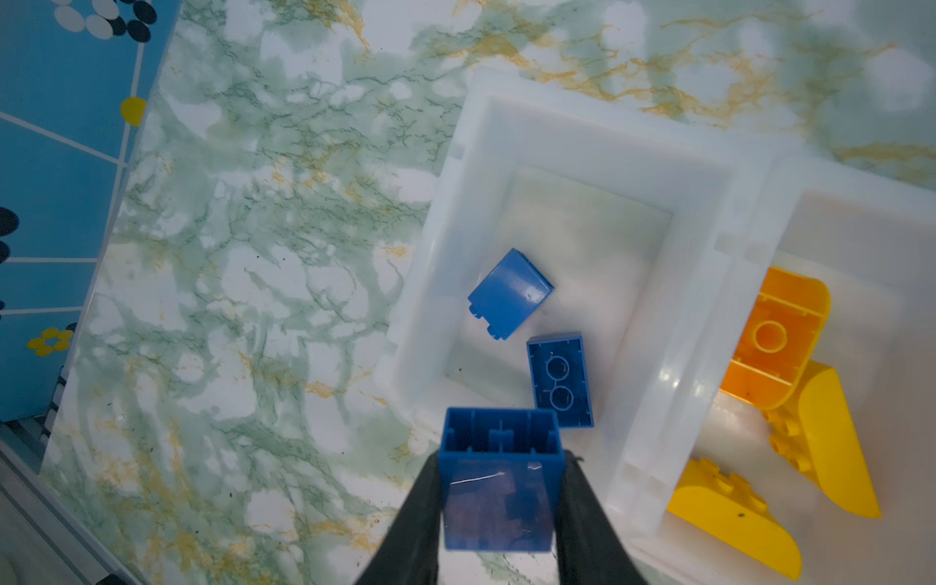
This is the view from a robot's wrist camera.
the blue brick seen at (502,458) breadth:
3.0 centimetres.
